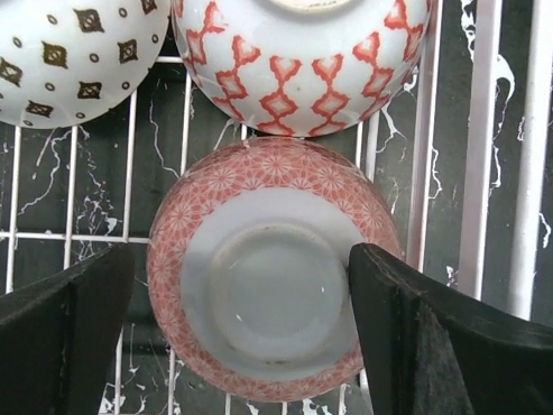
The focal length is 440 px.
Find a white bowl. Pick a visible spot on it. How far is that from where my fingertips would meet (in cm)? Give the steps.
Where the fingertips would meet: pixel (241, 251), depth ~ 14.9 cm
White bowl: pixel (301, 24), depth ~ 15.1 cm
Ahead = object depth - fingertip depth = 15.1 - 14.9 = 0.2 cm
Right of the fingertips ~ 2.0 cm
Down from the fingertips ~ -7.8 cm
Distance = sqrt(ahead**2 + right**2 + down**2) = sqrt(0.2**2 + 2.0**2 + (-7.8)**2) = 8.1 cm
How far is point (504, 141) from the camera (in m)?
0.25
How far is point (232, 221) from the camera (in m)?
0.14
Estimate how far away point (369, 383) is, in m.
0.12
